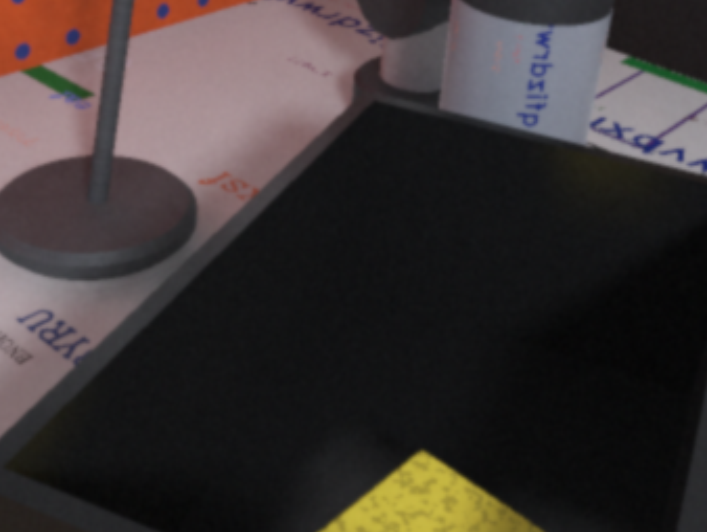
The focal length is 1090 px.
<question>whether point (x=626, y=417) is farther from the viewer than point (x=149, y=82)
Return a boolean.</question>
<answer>false</answer>
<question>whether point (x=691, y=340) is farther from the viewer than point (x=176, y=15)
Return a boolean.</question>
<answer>false</answer>
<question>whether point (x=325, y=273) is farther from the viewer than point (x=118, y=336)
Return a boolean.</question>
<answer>true</answer>
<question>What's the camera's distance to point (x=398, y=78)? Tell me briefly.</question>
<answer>That's 75.4 cm.</answer>
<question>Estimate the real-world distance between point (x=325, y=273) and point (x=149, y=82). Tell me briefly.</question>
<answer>It comes to 33.4 cm.</answer>
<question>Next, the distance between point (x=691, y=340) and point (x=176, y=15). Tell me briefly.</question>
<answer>Somewhere around 54.9 cm.</answer>
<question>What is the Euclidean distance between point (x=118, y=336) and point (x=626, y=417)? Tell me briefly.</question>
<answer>It comes to 27.2 cm.</answer>
